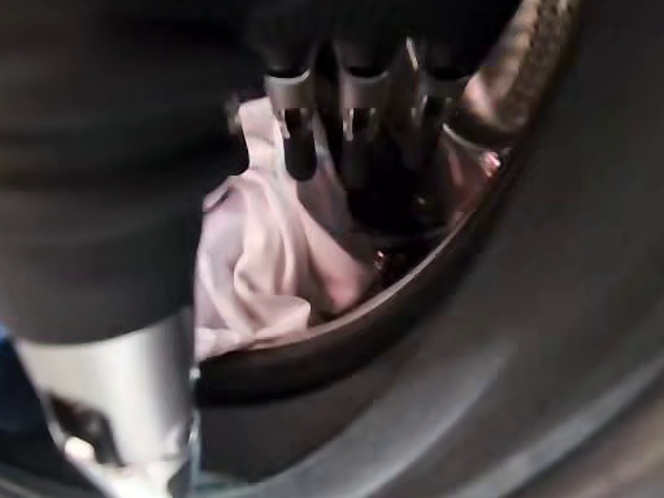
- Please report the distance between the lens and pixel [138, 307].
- Somewhere near 0.073 m.
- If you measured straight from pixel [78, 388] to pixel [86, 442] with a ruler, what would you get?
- They're about 0.017 m apart.
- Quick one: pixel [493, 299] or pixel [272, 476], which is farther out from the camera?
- That would be pixel [272, 476].
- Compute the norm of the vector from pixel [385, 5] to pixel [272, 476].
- 0.134 m or so.
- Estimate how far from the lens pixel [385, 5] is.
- The depth is 0.068 m.
